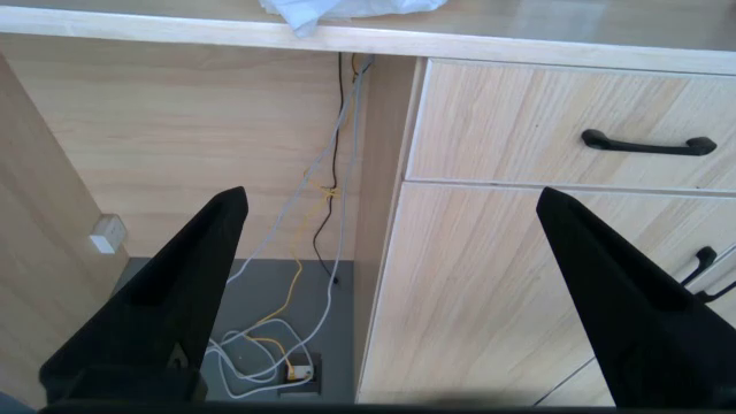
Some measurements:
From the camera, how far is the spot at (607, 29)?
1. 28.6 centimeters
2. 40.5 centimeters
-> 1.
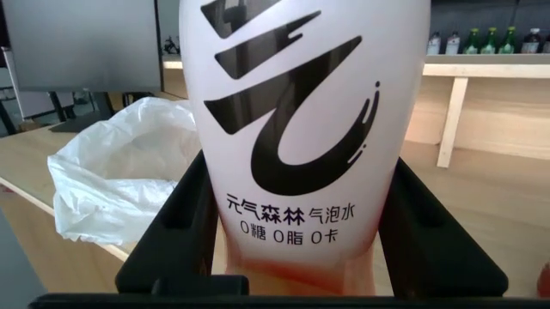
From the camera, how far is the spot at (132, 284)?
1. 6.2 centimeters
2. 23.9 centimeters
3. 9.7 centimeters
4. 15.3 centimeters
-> 1.
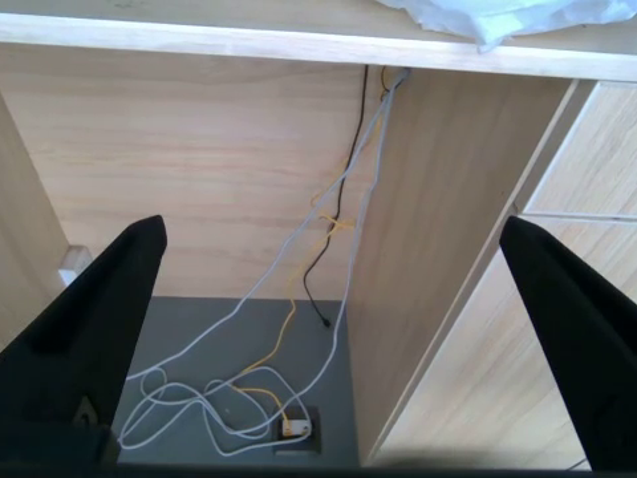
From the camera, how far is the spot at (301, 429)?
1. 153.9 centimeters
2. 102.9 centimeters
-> 2.
